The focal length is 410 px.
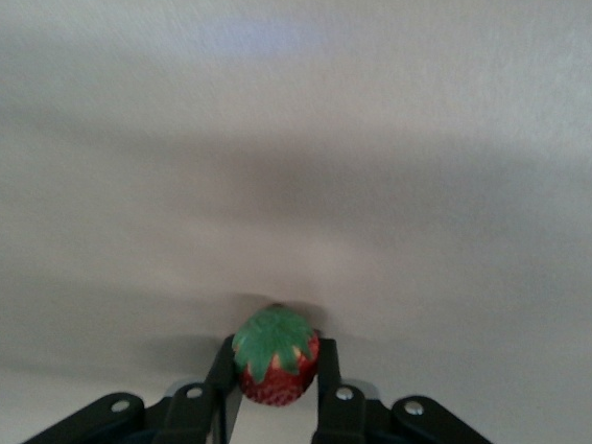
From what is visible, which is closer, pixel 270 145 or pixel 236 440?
pixel 270 145

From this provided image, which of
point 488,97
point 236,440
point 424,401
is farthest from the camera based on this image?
point 236,440

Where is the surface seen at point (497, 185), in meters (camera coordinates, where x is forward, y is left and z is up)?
(0.142, -0.072, 0.013)

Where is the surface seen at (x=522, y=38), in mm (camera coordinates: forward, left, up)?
(126, -73, 59)

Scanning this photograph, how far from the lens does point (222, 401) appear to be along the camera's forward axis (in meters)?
0.127

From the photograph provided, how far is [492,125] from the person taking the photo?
135 mm

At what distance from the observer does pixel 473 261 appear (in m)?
0.151

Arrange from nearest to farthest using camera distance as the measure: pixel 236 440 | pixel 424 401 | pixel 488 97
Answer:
pixel 424 401 → pixel 488 97 → pixel 236 440

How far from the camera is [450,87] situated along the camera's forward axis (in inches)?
5.12

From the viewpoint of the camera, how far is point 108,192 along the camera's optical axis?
5.44 inches

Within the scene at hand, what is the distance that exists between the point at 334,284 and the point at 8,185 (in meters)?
0.117

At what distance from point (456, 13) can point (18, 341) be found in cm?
19.4

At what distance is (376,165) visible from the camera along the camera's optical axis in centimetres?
13.8

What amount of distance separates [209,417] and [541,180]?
0.134m

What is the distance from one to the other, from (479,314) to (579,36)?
105mm

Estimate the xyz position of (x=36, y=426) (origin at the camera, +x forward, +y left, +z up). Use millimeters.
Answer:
(170, 107, -84)

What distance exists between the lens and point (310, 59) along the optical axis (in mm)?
126

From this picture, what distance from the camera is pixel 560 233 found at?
0.149m

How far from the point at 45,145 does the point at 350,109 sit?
100 mm

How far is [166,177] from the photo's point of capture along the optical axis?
0.450ft

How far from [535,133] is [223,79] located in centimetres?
10.7

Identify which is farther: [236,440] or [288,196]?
[236,440]

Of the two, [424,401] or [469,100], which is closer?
[424,401]
